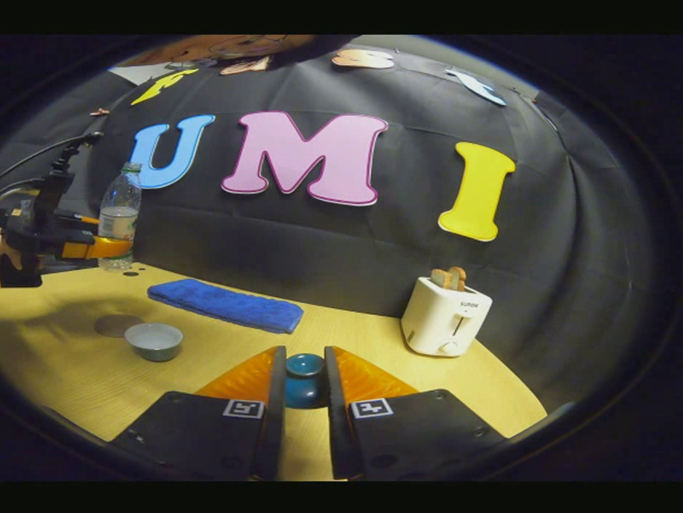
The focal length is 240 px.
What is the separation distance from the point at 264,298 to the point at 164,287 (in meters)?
0.26

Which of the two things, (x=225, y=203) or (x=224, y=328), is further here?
(x=225, y=203)

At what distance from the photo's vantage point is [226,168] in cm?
53.5

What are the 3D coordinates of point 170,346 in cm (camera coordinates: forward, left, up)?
(22.1, 21.9, -13.5)

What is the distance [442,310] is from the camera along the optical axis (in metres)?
0.35

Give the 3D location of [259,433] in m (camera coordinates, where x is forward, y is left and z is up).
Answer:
(0.047, 0.022, -0.061)

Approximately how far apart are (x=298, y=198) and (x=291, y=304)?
295 mm

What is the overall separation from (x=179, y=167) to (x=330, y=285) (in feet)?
1.98

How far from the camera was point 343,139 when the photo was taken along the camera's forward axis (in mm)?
520

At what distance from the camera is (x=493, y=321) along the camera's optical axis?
1.733 feet

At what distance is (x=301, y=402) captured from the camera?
0.10 m

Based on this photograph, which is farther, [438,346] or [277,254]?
[277,254]

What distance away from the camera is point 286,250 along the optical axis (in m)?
0.57

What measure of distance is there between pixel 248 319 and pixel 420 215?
463 millimetres

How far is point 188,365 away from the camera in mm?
228

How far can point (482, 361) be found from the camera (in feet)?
1.19

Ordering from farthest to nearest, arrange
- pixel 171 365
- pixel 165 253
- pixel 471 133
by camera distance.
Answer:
pixel 165 253 > pixel 471 133 > pixel 171 365
